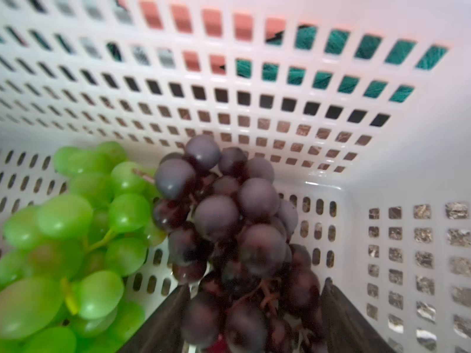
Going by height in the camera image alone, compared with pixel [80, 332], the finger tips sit higher.
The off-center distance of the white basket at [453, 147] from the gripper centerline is 8 cm to the right.
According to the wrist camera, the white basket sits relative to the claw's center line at 6 cm up.
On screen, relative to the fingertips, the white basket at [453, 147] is higher.
